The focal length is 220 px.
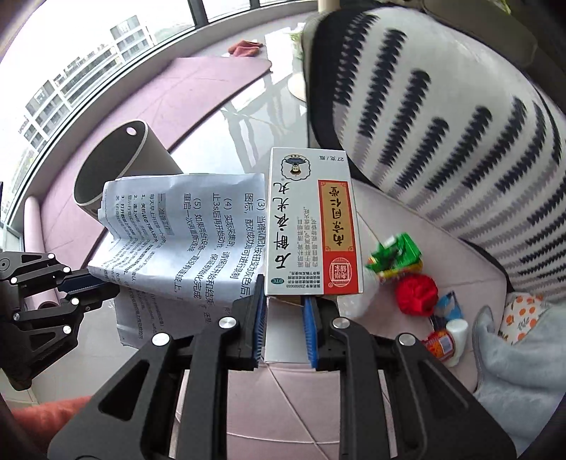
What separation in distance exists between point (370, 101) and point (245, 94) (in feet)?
2.43

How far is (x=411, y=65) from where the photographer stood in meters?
0.17

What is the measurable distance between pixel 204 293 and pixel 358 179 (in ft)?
1.33

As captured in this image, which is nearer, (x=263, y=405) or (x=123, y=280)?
(x=123, y=280)

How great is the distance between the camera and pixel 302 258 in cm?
10.4

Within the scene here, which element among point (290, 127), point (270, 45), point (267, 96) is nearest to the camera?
point (290, 127)

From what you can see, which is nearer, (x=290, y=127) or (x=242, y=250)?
(x=242, y=250)

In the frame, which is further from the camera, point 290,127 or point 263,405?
point 290,127

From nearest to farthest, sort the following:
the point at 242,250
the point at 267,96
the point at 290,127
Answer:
1. the point at 242,250
2. the point at 290,127
3. the point at 267,96

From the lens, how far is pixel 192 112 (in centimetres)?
77.6

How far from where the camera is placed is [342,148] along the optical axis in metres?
0.36

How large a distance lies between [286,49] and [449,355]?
1558 mm

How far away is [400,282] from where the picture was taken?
12.39 inches

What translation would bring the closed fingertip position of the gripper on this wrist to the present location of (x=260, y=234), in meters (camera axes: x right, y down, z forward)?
(-0.016, -0.032, 0.015)

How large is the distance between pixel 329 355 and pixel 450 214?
400mm

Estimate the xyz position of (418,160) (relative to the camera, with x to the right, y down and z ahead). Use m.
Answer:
(0.207, -0.103, 0.277)

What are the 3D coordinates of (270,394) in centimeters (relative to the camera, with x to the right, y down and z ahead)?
(-2.0, 27.8, 28.6)

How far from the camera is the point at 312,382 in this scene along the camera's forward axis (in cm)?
29.1

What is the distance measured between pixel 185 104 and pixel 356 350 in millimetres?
1086

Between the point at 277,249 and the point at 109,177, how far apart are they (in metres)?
0.56

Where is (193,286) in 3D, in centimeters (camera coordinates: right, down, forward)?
(-5.3, 3.5, 11.9)

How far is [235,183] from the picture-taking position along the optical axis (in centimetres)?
13.7

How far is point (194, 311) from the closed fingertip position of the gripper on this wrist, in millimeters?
84

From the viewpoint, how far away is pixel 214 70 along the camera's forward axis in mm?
950

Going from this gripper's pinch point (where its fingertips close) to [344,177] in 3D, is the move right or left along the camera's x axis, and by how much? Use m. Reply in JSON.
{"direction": "right", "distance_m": 0.034}

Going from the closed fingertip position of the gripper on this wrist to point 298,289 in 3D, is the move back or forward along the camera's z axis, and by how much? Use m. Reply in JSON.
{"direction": "back", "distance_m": 0.031}

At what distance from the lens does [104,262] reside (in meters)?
0.13
